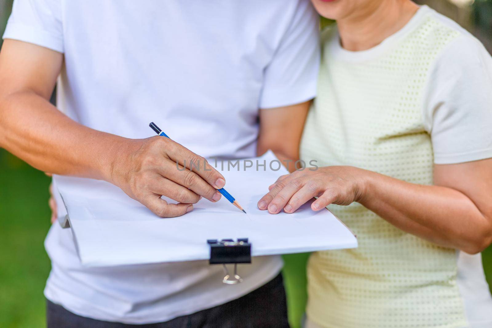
**Question:** Give me the width of the black binder clip seen at column 230, row 255, please. Tell me briefly.
**Answer:** 5 centimeters wide.

